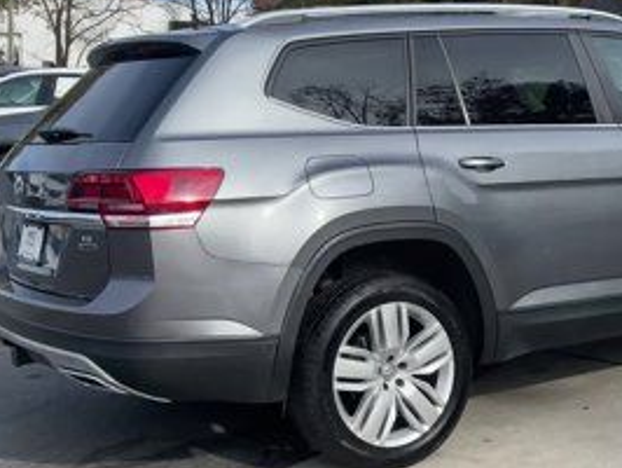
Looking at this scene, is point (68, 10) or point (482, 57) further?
point (68, 10)

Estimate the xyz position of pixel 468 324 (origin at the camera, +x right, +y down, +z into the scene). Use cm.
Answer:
(65, 37, 502)

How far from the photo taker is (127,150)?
4.49 m

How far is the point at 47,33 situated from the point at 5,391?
60.9 metres

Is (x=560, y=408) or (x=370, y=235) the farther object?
(x=560, y=408)

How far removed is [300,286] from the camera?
4.48 meters

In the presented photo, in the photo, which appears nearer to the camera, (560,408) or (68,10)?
(560,408)

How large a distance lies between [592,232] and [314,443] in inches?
59.5

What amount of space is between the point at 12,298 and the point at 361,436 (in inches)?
60.8

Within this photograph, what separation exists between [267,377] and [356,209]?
70 centimetres

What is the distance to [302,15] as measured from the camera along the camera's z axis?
16.5 ft

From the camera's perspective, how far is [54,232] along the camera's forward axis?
15.7 ft

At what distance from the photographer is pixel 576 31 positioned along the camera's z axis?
17.9ft

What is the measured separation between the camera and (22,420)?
5849 millimetres

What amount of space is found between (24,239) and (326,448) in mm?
1508

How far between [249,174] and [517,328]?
1344mm

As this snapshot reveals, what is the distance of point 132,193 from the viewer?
4381 mm

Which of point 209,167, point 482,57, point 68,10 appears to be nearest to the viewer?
point 209,167

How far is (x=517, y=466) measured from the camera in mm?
4671

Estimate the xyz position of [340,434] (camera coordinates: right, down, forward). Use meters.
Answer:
(0.11, 0.75, 4.60)

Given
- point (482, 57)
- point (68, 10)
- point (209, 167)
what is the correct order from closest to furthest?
point (209, 167)
point (482, 57)
point (68, 10)

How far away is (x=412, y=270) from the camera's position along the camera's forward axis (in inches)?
193

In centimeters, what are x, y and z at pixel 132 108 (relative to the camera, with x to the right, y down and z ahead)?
(-67, -47, 473)
